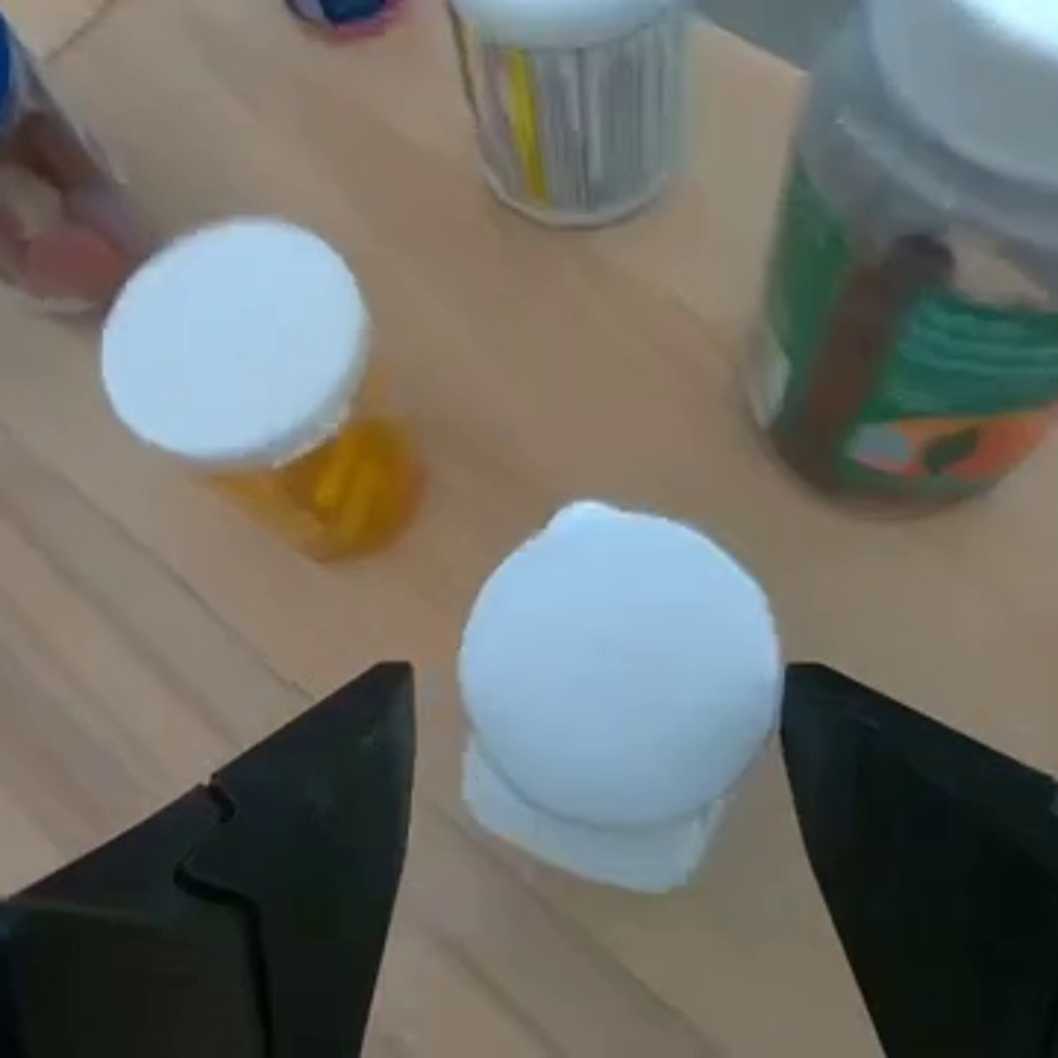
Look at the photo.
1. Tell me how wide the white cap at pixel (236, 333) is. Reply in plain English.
The white cap at pixel (236, 333) measures 4.6 centimeters across.
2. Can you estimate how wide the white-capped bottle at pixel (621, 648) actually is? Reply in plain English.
For the white-capped bottle at pixel (621, 648), the width is 3.8 centimeters.
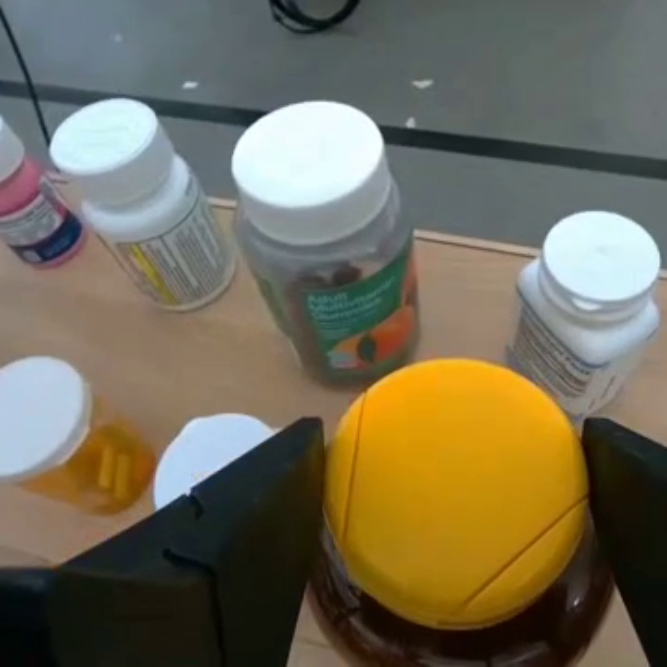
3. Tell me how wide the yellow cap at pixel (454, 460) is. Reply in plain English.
The yellow cap at pixel (454, 460) measures 4.1 centimeters across.
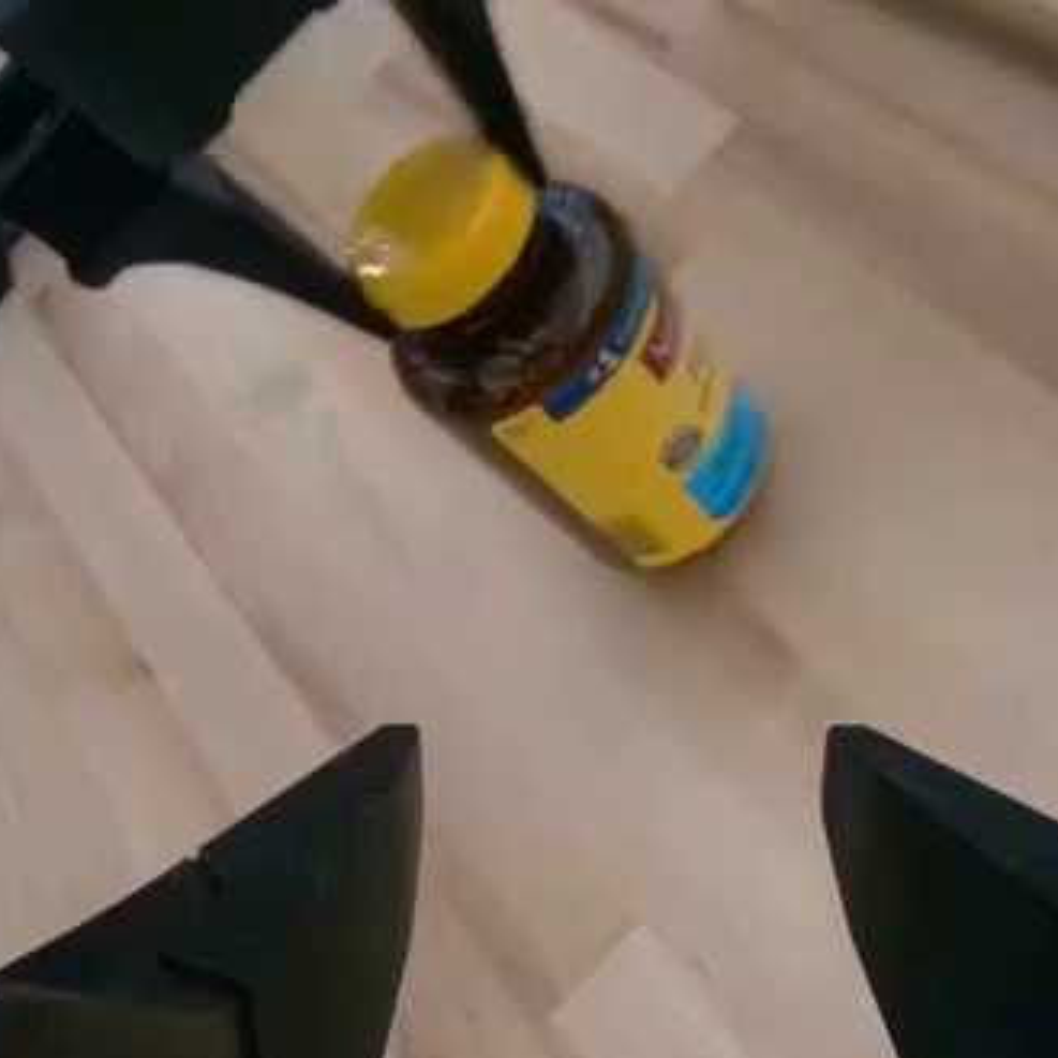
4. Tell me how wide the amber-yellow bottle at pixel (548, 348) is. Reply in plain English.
The amber-yellow bottle at pixel (548, 348) measures 6.1 centimeters across.
